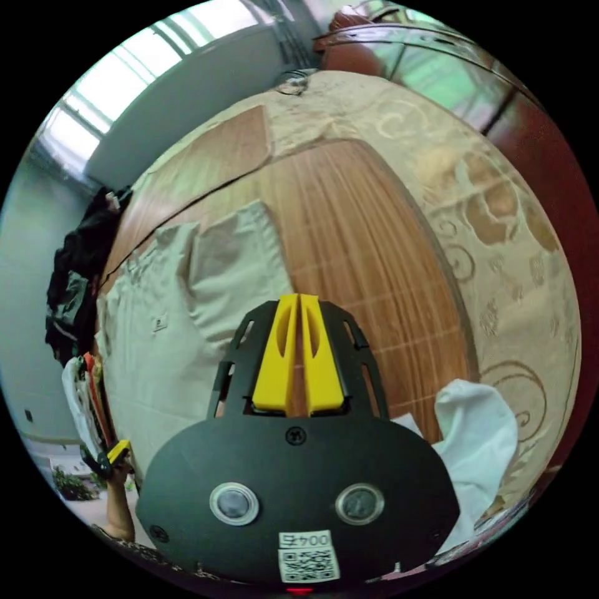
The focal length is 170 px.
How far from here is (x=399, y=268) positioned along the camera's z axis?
181 mm

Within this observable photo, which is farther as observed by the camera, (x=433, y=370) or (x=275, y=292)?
(x=275, y=292)

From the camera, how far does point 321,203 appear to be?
23.2 centimetres

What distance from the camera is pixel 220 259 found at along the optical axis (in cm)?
26.2

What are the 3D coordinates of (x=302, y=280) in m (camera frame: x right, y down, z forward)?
(0.000, -0.030, 0.215)

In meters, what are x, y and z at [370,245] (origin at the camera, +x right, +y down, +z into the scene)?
(0.084, -0.072, 0.197)

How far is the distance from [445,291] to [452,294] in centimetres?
1.1

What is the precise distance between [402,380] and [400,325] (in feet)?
0.192

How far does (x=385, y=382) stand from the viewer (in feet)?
0.525

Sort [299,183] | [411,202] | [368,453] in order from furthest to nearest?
[299,183] > [411,202] > [368,453]

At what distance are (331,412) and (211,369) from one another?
0.213 metres

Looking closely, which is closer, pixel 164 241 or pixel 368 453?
pixel 368 453

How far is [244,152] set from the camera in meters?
0.332

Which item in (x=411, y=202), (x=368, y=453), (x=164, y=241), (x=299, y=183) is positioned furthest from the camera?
(x=164, y=241)

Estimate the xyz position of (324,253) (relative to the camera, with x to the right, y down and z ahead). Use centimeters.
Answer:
(2.9, -6.4, 21.4)

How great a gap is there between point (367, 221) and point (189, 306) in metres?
0.284

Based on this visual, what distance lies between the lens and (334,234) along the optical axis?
0.706 ft

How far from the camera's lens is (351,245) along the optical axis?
0.205 meters

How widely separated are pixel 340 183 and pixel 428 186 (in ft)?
0.442

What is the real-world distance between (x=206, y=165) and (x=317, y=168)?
1.225 feet

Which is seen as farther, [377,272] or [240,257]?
[240,257]

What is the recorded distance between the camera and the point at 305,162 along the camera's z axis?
0.263m

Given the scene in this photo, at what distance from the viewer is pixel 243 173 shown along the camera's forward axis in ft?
0.999
